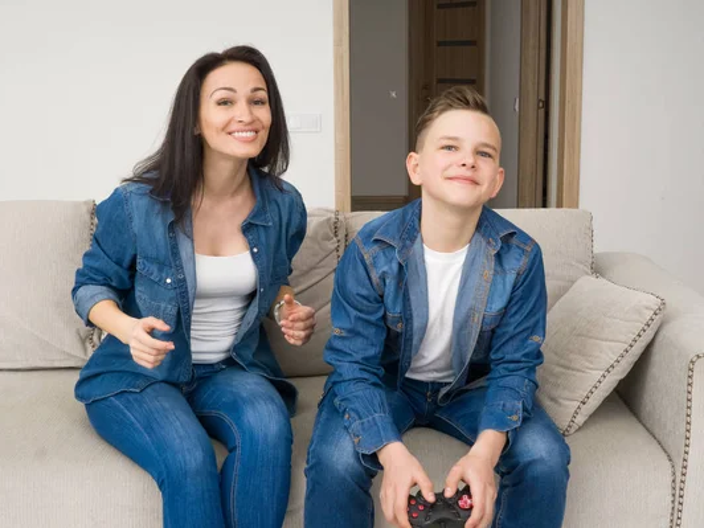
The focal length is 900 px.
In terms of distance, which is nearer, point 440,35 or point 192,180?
point 192,180

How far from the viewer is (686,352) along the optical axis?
166 centimetres

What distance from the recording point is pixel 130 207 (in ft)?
5.74

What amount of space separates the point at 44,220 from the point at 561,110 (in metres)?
2.72

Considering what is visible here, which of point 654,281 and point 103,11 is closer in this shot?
point 654,281

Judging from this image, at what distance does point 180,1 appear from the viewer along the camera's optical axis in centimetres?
385

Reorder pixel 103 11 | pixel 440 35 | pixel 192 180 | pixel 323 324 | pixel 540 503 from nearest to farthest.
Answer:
pixel 540 503
pixel 192 180
pixel 323 324
pixel 103 11
pixel 440 35

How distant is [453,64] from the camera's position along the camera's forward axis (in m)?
7.03

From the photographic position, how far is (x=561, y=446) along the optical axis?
1550mm

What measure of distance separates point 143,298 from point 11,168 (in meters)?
2.50

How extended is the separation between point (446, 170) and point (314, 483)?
0.59 meters

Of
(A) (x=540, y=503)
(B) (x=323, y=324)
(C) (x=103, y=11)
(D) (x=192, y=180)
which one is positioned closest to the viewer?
(A) (x=540, y=503)

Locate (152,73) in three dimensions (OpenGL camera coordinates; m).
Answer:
(-0.86, 0.82, -3.90)

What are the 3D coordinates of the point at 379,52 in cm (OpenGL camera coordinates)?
(22, 171, -729)

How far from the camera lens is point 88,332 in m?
2.09

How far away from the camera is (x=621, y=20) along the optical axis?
4.02 meters

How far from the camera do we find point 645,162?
4.11 m

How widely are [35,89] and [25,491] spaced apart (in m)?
2.70

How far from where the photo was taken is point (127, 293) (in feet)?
5.93

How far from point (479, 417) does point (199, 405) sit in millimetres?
527

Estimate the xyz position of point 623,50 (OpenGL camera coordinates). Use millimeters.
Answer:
(1223, 958, -4041)

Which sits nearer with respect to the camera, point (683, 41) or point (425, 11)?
point (683, 41)

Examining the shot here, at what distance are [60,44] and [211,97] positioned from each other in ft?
7.94
